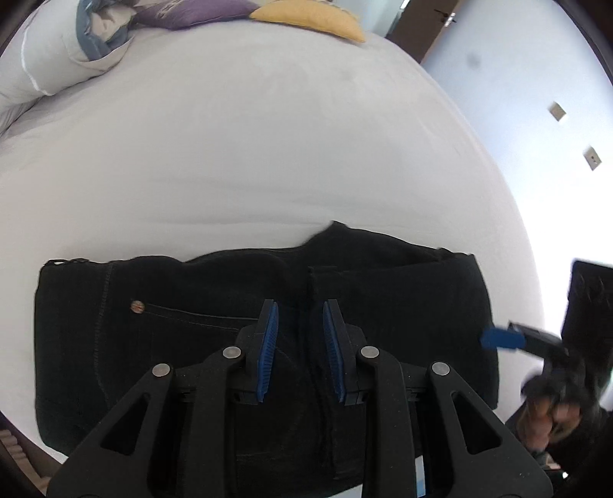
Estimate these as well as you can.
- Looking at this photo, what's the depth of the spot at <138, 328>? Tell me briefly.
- Approximately 151 mm.
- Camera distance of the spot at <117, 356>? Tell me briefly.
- Around 135 mm.
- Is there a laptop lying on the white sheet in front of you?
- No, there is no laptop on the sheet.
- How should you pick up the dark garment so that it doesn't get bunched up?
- Pinch an edge and lift gently
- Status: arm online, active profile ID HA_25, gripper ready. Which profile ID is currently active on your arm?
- HA_25
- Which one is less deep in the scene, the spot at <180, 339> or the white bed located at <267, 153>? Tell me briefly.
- The spot at <180, 339>, by the look of it.
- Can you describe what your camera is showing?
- A pair of black shorts or trousers lies on a white-sheeted bed in front of two blue-tipped gripper fingers, with a yellow and a purple cushion at the far end and another gripper at the right.
